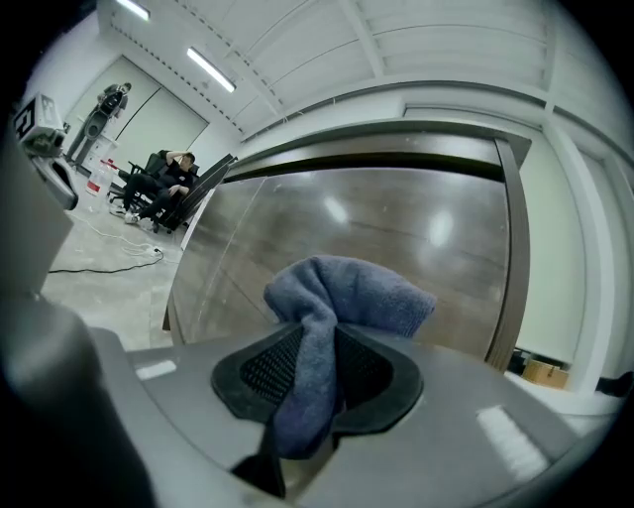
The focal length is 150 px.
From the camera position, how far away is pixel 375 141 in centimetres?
16.0

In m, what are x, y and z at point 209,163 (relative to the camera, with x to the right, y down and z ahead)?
(-2.561, -2.008, 2.582)

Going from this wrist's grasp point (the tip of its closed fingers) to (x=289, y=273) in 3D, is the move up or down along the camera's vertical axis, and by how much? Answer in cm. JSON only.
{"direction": "up", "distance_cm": 3.6}

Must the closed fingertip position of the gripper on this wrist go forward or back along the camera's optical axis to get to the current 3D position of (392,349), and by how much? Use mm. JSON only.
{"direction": "back", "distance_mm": 43}

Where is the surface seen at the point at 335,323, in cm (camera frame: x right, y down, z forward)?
(0.9, 5.0, 9.8)

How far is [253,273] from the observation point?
185 millimetres

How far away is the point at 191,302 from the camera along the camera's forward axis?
274mm

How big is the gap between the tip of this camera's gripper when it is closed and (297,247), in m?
0.081

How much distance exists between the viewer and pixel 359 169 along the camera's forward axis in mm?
158

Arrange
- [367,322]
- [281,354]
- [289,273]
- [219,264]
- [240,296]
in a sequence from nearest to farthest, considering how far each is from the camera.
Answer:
1. [281,354]
2. [367,322]
3. [289,273]
4. [240,296]
5. [219,264]

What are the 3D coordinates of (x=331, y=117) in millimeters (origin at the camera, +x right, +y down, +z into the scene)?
(99, -1558, 1374)

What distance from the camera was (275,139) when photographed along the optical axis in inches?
75.09

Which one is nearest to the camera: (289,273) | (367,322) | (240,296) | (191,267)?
(367,322)

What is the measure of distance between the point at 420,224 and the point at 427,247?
0.065 feet

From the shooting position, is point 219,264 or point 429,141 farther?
point 219,264

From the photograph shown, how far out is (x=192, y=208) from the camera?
192.6 centimetres

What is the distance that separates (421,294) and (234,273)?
238mm

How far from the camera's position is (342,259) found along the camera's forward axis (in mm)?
109

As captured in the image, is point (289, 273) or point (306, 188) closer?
point (289, 273)

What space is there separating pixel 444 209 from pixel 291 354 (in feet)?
0.507

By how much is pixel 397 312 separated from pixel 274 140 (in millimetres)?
2642

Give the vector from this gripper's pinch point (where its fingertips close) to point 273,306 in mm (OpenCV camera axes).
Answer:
(-33, -8, 9)

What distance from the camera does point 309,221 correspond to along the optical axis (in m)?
0.165

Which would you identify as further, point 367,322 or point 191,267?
point 191,267

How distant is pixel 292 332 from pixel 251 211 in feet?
0.775

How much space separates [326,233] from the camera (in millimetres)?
147

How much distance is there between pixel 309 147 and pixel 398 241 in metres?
0.234
